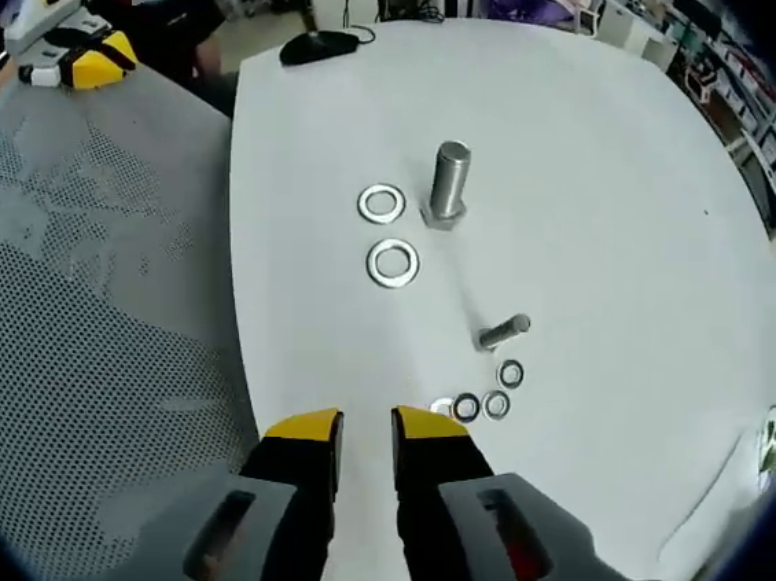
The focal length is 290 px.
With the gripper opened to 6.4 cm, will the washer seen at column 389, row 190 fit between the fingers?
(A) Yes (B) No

A

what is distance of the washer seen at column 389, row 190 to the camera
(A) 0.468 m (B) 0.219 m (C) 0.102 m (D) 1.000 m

B

